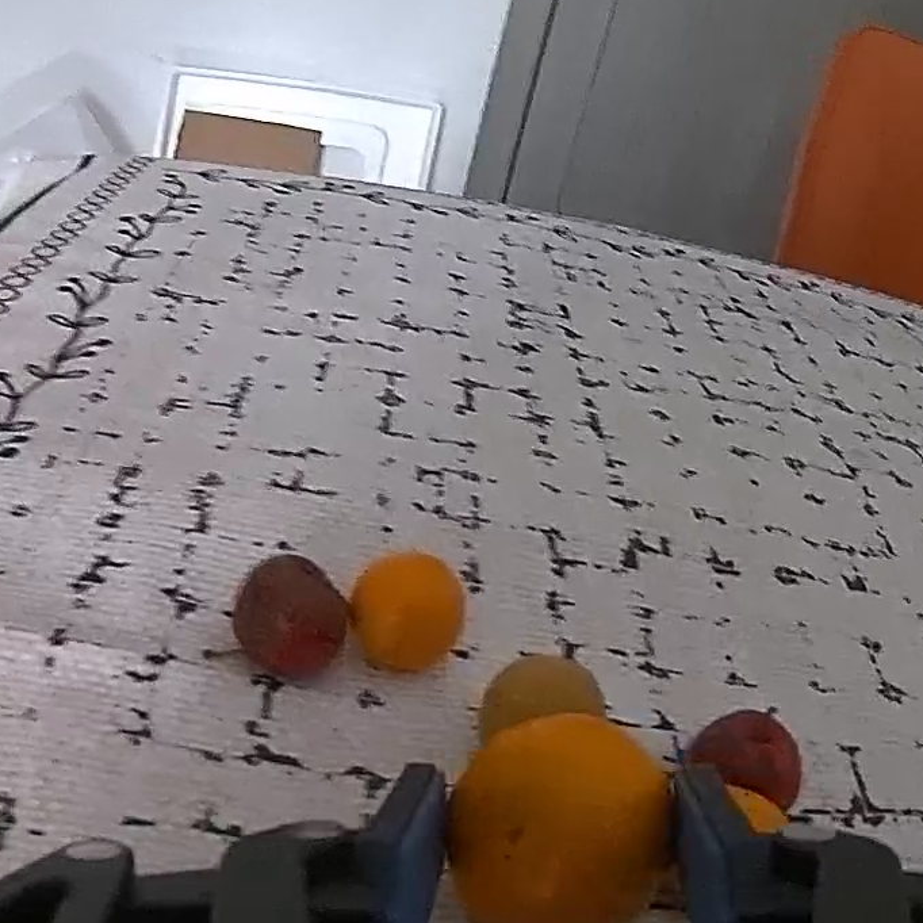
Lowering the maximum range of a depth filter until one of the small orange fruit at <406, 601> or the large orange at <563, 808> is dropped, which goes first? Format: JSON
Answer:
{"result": "the small orange fruit"}
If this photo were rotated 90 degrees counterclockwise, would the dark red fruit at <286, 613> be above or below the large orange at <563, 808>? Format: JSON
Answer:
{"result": "below"}
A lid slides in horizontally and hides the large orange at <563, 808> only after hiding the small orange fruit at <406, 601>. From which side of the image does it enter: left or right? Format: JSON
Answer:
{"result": "left"}
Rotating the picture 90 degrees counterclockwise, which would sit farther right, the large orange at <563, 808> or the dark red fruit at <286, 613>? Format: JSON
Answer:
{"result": "the large orange"}
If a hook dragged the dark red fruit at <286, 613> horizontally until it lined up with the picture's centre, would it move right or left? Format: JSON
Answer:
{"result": "right"}
